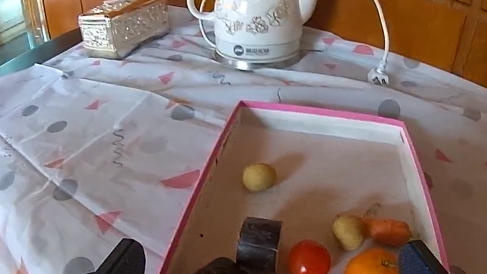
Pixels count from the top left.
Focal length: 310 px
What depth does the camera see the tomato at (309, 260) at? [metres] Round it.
around 0.19 metres
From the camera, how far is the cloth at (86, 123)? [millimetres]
around 347 millimetres
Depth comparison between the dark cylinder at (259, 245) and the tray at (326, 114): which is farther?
the tray
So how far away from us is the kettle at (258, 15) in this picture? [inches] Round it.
around 17 inches
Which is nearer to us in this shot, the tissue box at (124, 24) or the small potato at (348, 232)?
the small potato
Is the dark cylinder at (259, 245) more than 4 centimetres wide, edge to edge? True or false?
false
